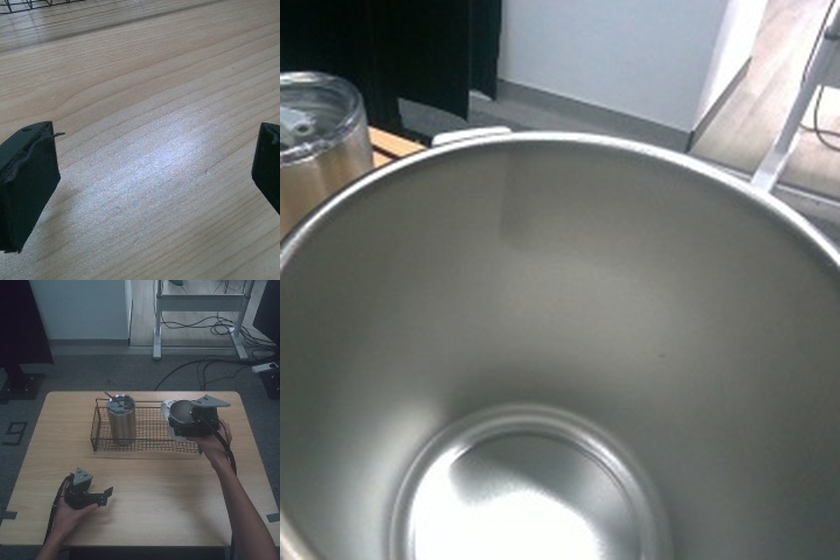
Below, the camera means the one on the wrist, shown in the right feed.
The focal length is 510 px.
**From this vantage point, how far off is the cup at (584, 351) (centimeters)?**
The z-distance from the camera to the cup at (584, 351) is 11.0 centimeters.

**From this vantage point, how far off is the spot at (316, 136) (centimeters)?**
The z-distance from the camera to the spot at (316, 136) is 20.4 centimeters.

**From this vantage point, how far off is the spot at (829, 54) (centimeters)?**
The z-distance from the camera to the spot at (829, 54) is 157.4 centimeters.

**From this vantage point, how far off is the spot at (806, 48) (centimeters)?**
The z-distance from the camera to the spot at (806, 48) is 261.9 centimeters.

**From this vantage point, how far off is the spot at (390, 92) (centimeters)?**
The z-distance from the camera to the spot at (390, 92) is 152.3 centimeters.

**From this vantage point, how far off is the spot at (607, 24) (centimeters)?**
The z-distance from the camera to the spot at (607, 24) is 168.2 centimeters.

